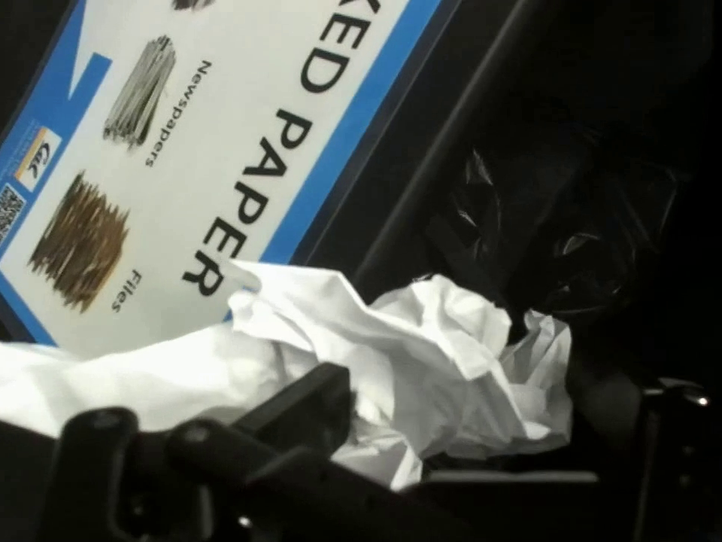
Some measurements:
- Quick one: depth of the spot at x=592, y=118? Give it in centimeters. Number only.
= 44.3
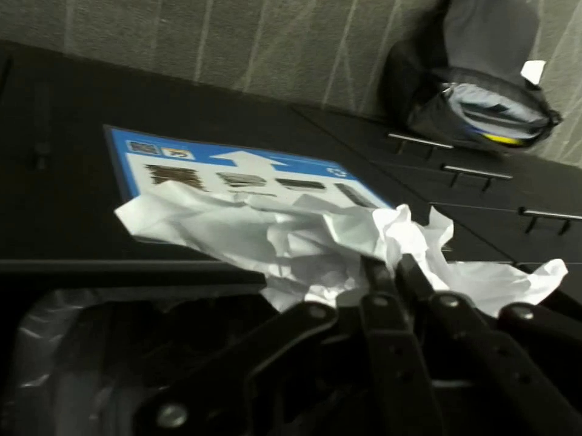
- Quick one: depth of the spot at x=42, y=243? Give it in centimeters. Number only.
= 26.3
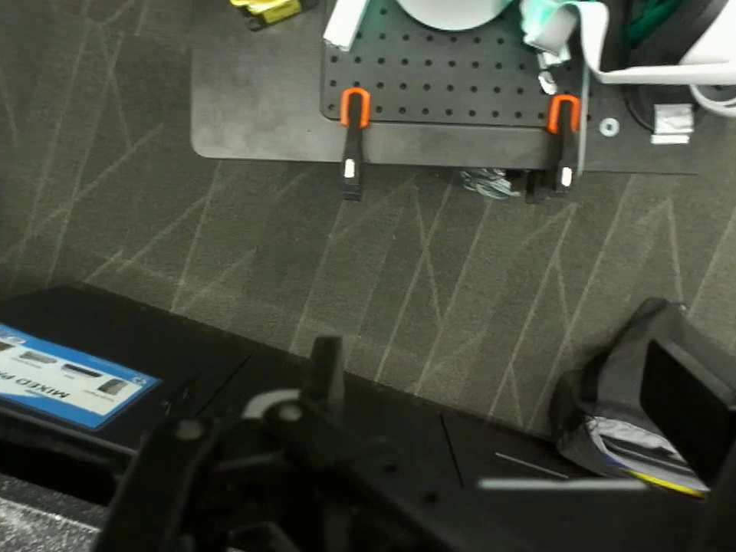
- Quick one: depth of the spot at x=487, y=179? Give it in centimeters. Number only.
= 107.9
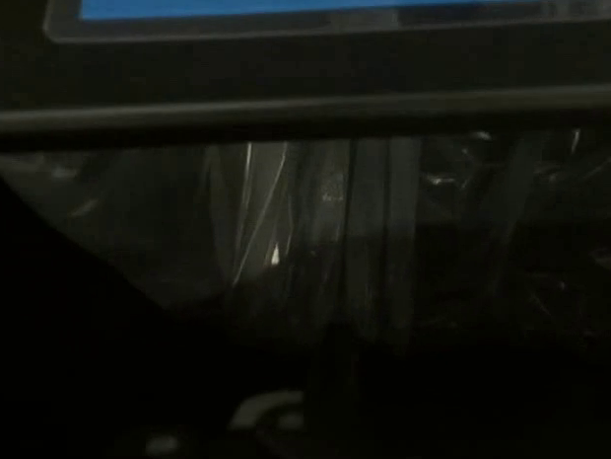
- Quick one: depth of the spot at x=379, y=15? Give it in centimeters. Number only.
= 16.9
